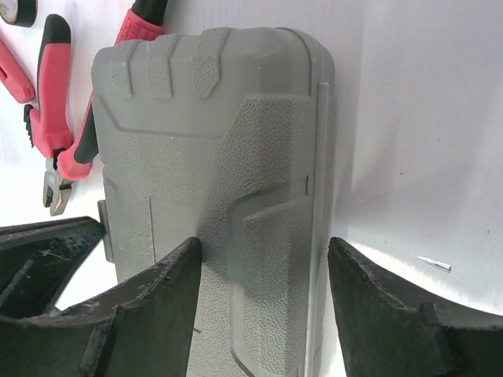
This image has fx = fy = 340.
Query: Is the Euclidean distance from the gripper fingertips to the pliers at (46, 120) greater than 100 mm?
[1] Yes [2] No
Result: 1
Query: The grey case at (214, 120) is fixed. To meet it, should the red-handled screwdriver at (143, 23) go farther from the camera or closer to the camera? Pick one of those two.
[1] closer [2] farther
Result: 1
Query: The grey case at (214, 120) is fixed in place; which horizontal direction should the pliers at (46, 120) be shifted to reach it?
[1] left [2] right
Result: 2
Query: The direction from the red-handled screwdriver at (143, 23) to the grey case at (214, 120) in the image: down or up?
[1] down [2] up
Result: 1
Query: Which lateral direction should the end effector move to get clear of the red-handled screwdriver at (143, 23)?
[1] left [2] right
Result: 2
